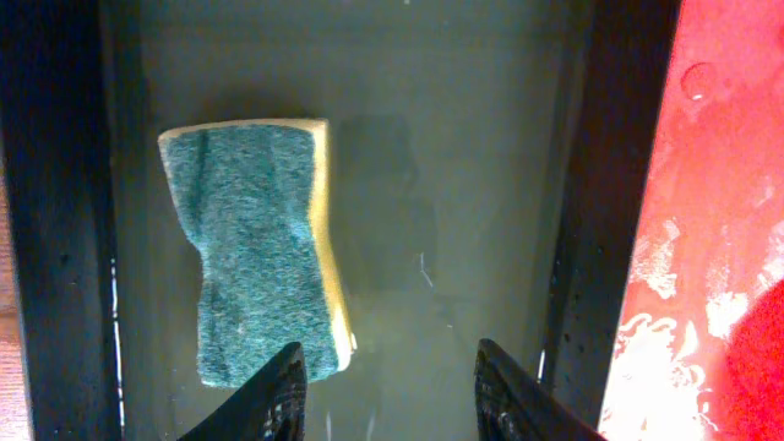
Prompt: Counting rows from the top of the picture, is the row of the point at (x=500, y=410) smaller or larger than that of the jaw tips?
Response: Larger.

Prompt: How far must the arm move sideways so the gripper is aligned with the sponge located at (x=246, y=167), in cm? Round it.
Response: Left by 5 cm.

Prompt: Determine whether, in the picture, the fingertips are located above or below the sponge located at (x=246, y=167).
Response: Below.

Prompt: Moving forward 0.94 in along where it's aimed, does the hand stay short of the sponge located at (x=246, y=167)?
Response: Yes.

